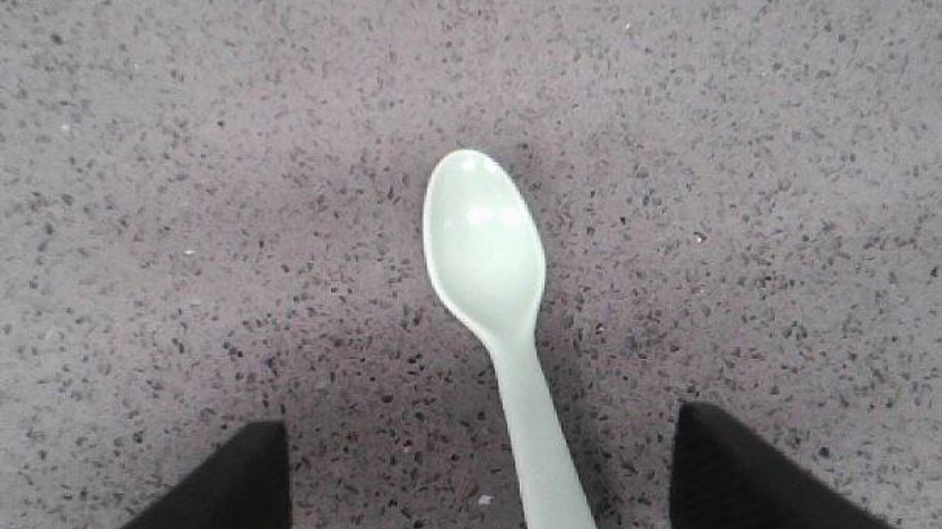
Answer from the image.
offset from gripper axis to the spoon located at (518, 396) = 1.4 centimetres right / 4.2 centimetres down
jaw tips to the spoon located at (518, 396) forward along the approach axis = 9.0 centimetres
